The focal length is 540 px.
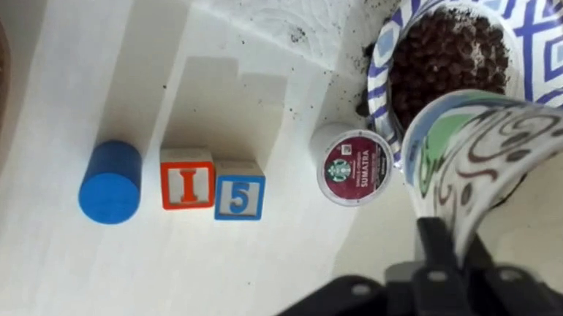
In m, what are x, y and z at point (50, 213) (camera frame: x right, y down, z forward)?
(-0.139, 0.035, 0.343)

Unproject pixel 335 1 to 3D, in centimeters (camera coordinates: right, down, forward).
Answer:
(3.5, -9.6, 33.9)

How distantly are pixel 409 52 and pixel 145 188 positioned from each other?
19.0 cm

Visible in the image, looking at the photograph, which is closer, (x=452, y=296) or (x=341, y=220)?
(x=452, y=296)

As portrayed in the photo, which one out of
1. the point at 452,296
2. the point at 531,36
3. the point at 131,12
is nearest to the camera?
the point at 452,296

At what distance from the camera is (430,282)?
119mm

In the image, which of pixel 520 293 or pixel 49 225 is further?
pixel 49 225

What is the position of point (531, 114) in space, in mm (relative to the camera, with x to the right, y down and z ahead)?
(78, -14, 161)

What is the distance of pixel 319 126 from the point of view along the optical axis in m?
0.360

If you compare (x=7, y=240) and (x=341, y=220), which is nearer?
(x=7, y=240)

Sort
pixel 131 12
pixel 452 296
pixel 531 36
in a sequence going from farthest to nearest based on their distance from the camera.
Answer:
pixel 531 36 → pixel 131 12 → pixel 452 296

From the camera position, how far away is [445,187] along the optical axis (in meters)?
0.166

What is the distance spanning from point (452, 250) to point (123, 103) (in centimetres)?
24.4

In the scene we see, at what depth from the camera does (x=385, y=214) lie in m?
0.391

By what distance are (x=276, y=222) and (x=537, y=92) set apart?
0.203 m

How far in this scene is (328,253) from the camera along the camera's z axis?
390 mm

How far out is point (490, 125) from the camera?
16.9 centimetres

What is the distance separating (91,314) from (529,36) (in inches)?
13.65

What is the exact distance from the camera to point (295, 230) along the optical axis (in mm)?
379

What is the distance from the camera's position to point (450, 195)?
160 millimetres

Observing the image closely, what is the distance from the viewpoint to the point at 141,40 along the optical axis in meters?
0.326

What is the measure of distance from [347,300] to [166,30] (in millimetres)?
251

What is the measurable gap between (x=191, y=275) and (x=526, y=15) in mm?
283
